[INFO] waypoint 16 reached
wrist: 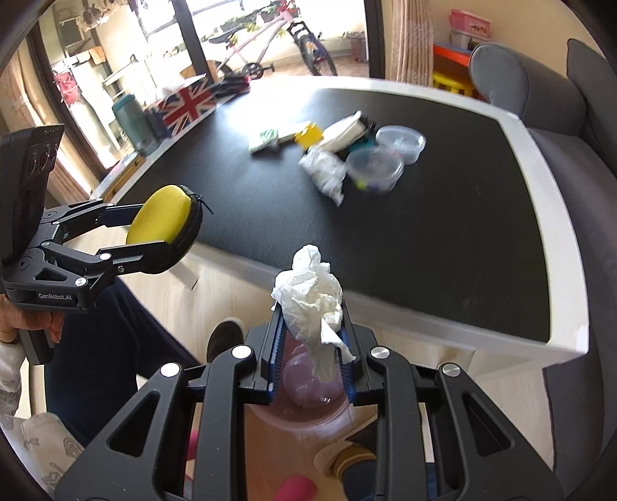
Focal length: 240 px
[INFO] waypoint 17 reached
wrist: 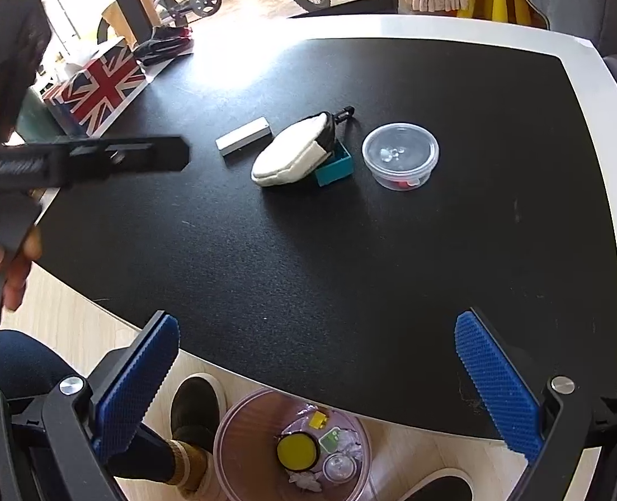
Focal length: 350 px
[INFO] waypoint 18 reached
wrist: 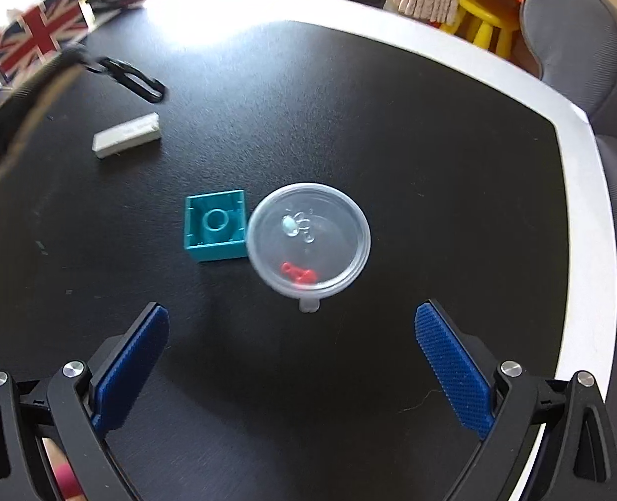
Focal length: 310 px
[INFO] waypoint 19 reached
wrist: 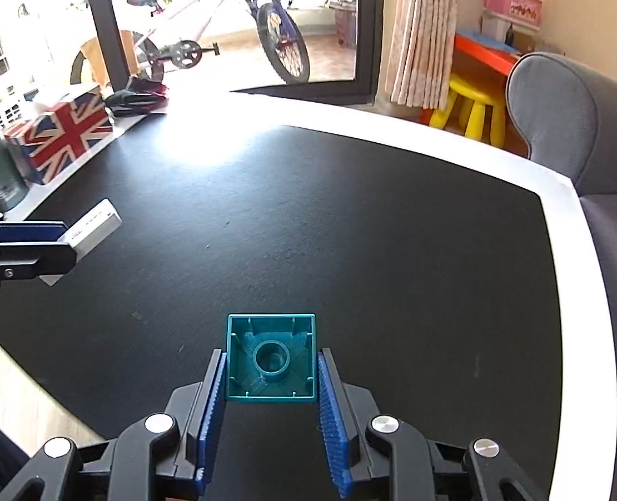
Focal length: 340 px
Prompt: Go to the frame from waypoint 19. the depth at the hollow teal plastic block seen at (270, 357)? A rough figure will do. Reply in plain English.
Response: The depth at the hollow teal plastic block seen at (270, 357) is 12 centimetres.

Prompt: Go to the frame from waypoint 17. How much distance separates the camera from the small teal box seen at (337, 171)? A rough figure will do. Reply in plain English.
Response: Looking through the camera, the small teal box seen at (337, 171) is about 27 centimetres away.

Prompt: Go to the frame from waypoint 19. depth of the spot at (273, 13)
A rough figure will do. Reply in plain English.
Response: The spot at (273, 13) lies at roughly 139 centimetres from the camera.

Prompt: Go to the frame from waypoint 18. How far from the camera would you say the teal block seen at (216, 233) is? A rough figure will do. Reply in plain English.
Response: The z-distance from the camera to the teal block seen at (216, 233) is 15 centimetres.

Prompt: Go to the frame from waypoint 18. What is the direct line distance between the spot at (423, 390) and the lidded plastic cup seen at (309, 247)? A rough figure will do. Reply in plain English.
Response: The actual distance between the spot at (423, 390) and the lidded plastic cup seen at (309, 247) is close to 10 centimetres.

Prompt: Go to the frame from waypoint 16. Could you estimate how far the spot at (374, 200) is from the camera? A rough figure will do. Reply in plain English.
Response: The depth of the spot at (374, 200) is 23 centimetres.

